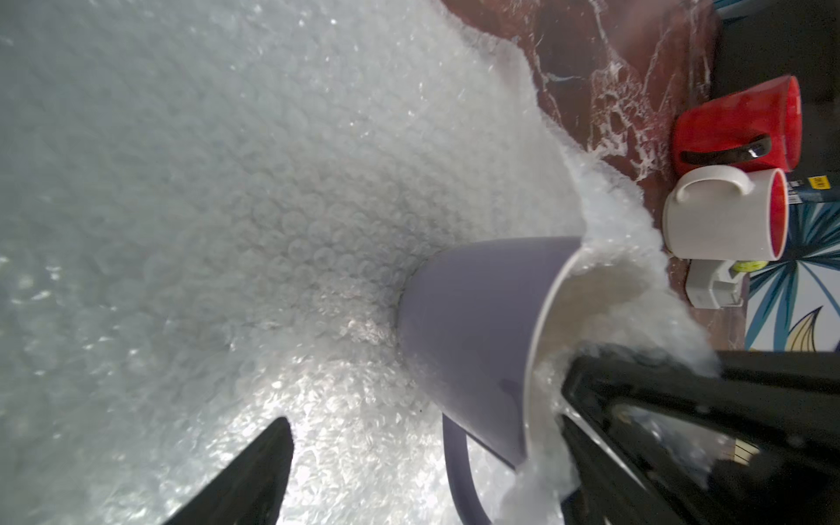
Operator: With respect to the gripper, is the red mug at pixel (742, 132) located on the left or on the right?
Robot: right
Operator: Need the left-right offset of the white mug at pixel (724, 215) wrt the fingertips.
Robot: right: 306 millimeters
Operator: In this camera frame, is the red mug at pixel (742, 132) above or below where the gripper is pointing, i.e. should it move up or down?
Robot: up
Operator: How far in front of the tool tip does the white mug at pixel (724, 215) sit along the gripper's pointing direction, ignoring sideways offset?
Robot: ~218 millimeters
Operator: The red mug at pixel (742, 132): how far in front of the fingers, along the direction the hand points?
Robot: ~249 millimeters
